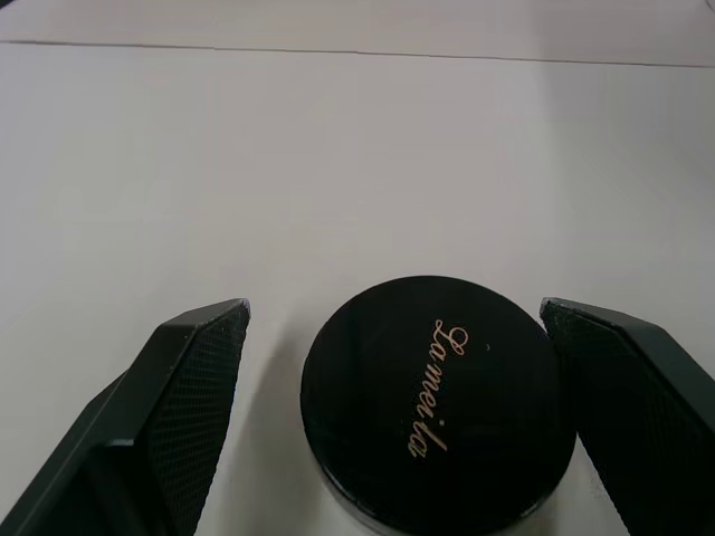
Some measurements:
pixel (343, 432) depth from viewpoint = 7 centimeters
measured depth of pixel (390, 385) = 8 centimeters
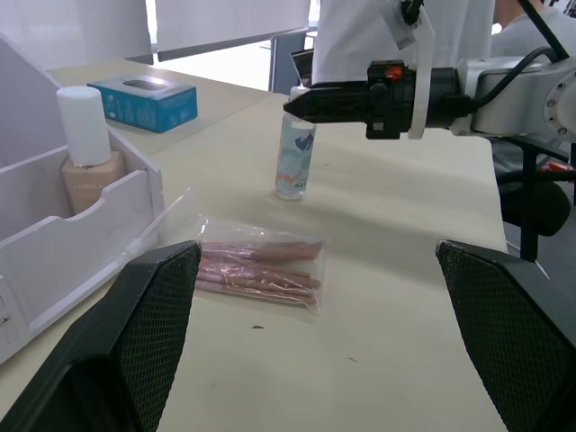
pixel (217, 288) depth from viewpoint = 25 centimeters
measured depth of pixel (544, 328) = 6 centimeters
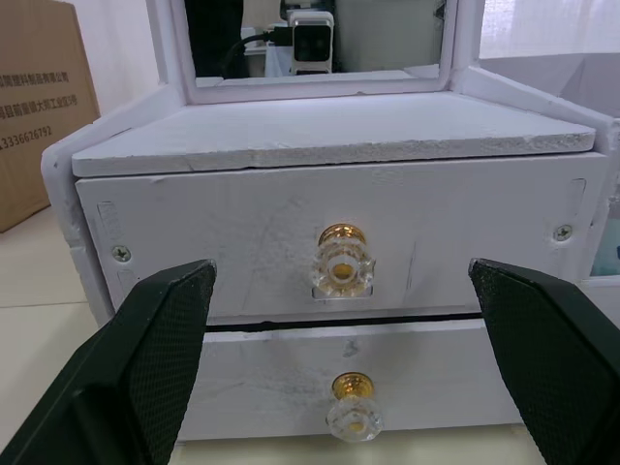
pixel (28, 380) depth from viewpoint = 21 centimeters
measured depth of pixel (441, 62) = 20 centimeters
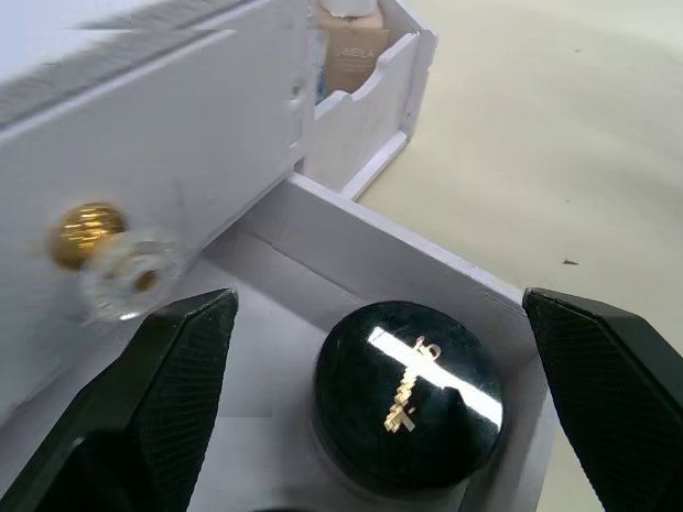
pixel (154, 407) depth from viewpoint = 6 centimeters
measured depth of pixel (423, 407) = 11 centimeters
